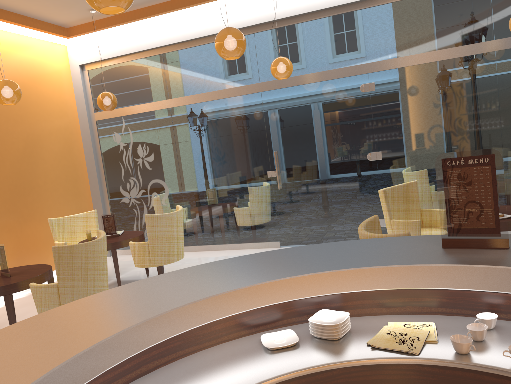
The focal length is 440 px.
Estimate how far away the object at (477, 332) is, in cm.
166.2
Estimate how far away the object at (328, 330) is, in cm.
188.2
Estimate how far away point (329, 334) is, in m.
1.87
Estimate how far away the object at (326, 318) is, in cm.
187.8
